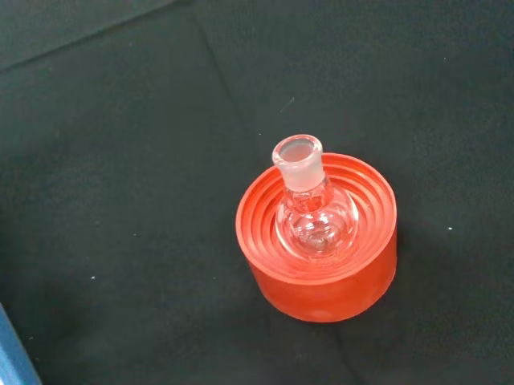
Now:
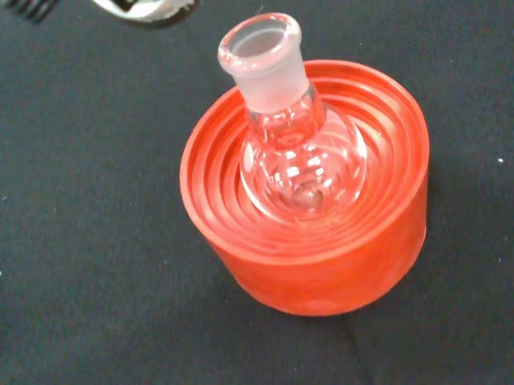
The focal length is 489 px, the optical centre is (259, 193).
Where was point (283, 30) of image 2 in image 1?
[312, 146]
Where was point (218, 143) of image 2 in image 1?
[261, 201]
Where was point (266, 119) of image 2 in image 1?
[296, 194]
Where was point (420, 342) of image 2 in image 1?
[384, 344]
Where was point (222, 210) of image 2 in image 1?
[261, 246]
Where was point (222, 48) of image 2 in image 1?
[275, 152]
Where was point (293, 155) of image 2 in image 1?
[311, 216]
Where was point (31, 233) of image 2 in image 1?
[117, 250]
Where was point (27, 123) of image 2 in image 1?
[113, 168]
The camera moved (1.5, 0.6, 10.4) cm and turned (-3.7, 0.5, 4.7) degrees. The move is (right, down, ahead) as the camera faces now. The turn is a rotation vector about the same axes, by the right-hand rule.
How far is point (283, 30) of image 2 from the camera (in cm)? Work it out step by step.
In image 1: (312, 146)
Lens distortion: small
Without the rotation = (312, 146) rotated by (3.7, -0.5, -4.7) degrees = (303, 110)
Shift in y = 110 - 30 = 80 px
Pixels from centre = 110 - 193 = -83 px
Depth = (focal length · move down - pixels from centre · move ahead) / shift = (489 · 0.6 - (-83) · 10.4) / 80 = (293.4 - (-863.2)) / 80 = 1156.6 / 80 = 14.5 cm
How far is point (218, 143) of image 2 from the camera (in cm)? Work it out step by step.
In image 1: (261, 201)
Lens distortion: small
Without the rotation = (261, 201) rotated by (3.7, -0.5, -4.7) degrees = (256, 169)
Shift in x = 256 - 218 = 38 px
Pixels from centre = 256 - 259 = -3 px
Depth = (focal length · move right - pixels from centre · move ahead) / shift = (489 · 1.5 - (-3) · 10.4) / 38 = (733.5 - (-31.2)) / 38 = 764.7 / 38 = 20.1 cm
